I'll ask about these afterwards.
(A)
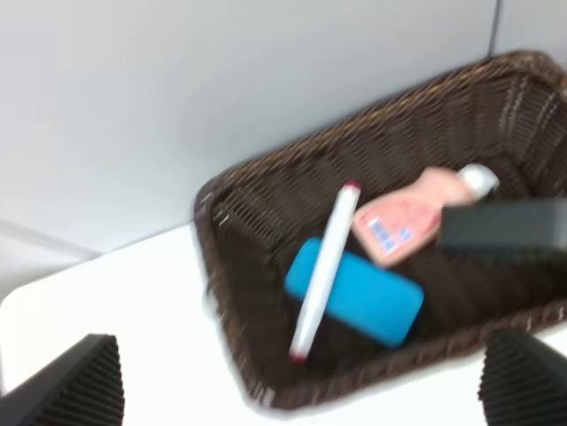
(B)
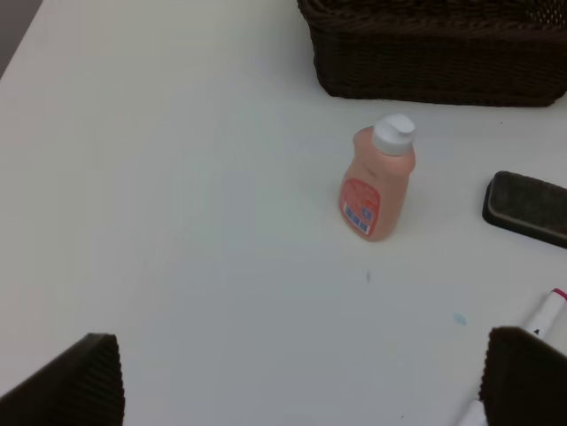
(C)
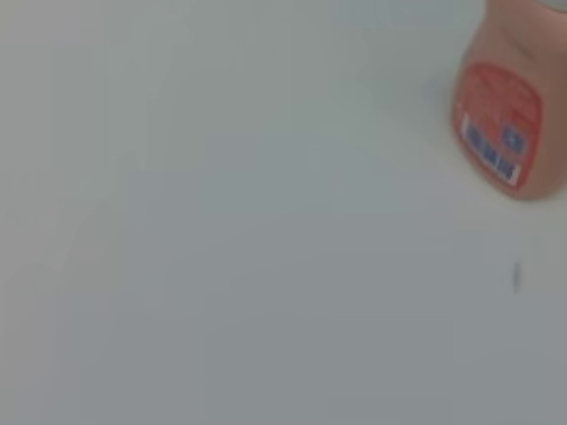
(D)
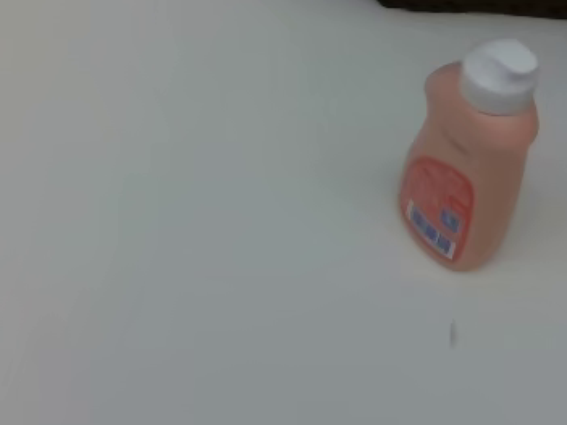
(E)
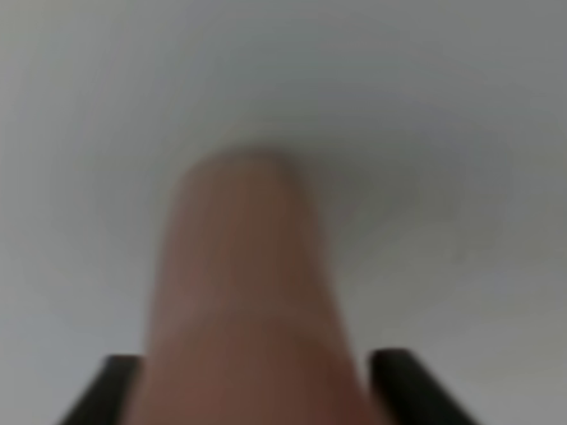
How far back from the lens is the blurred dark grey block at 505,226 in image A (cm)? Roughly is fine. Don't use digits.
Thirty-six centimetres

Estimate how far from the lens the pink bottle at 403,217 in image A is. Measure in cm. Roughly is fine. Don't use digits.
Forty-three centimetres

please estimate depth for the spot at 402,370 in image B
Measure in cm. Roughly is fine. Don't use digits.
Thirty-seven centimetres

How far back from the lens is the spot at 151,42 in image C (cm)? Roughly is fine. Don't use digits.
Forty-six centimetres

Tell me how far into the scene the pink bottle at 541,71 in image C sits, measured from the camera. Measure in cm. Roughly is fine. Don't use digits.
Thirty-six centimetres

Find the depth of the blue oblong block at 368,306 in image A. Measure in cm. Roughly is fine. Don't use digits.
Forty-three centimetres

